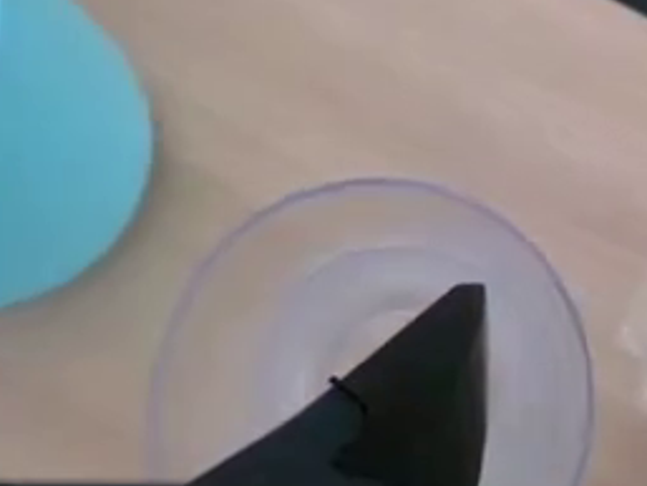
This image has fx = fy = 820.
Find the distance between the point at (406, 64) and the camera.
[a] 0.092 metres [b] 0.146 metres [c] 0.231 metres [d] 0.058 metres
[c] 0.231 metres
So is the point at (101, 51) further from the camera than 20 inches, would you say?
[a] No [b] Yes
[a] No
